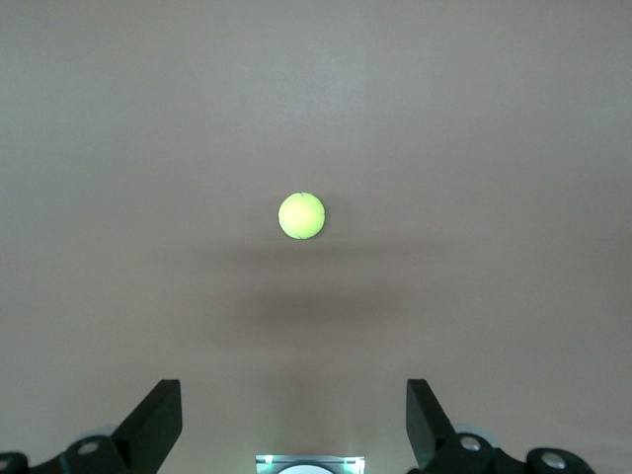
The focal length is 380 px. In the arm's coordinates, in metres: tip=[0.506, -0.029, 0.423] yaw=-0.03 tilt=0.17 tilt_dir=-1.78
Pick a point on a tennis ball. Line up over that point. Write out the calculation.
Tennis ball: at (301, 211)
Spot straight below the gripper: (320, 215)
Gap right in the image ≈ -0.025 m
Gap up in the image ≈ 0.007 m
Image right, in the arm's axes = (cos(yaw), sin(yaw)) = (cos(-0.03), sin(-0.03)) = (1.000, -0.030)
Image up, in the arm's axes = (-sin(yaw), cos(yaw)) = (0.030, 1.000)
Move = gap right × image right + gap up × image up = -0.025 × (1.000, -0.030) + 0.007 × (0.030, 1.000) = (-0.025, 0.008) m
New position = tip + move = (0.506, -0.029) + (-0.025, 0.008) = (0.481, -0.021) m
Distance to move = √((-0.025)² + 0.008²) = 0.026 m
Lined up to begin with (within 0.02 m)? 0.026 ≥ 0.02, so no
